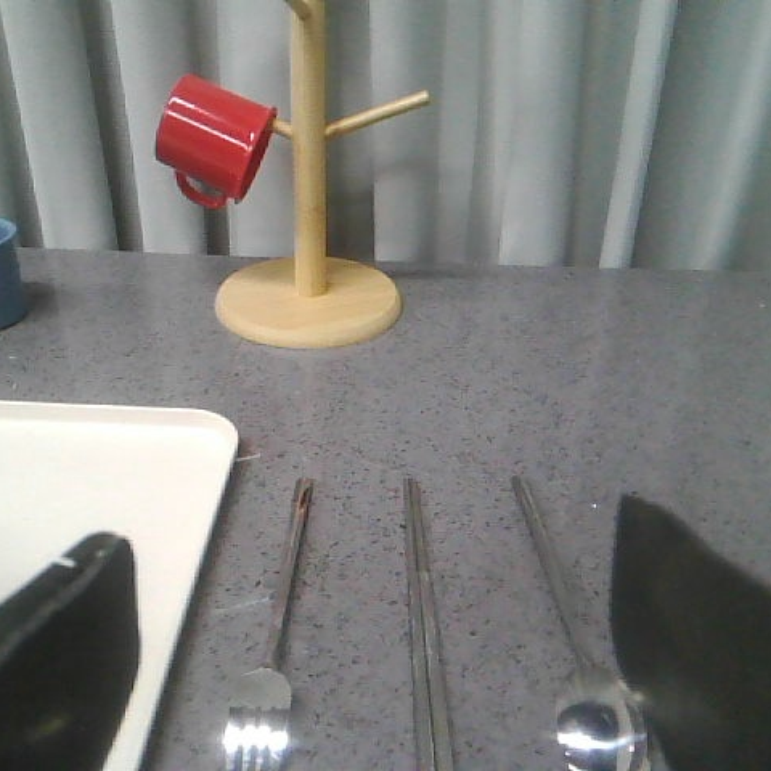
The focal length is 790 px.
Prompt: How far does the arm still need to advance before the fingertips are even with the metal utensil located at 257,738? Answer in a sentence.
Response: In the pointing direction, the distance still to close between the jaws and the metal utensil located at 257,738 is 140 millimetres.

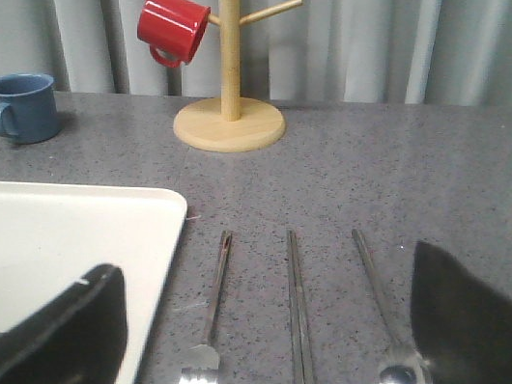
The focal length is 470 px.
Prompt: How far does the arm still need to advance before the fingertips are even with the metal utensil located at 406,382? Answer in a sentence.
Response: In the pointing direction, the distance still to close between the jaws and the metal utensil located at 406,382 is 149 millimetres.

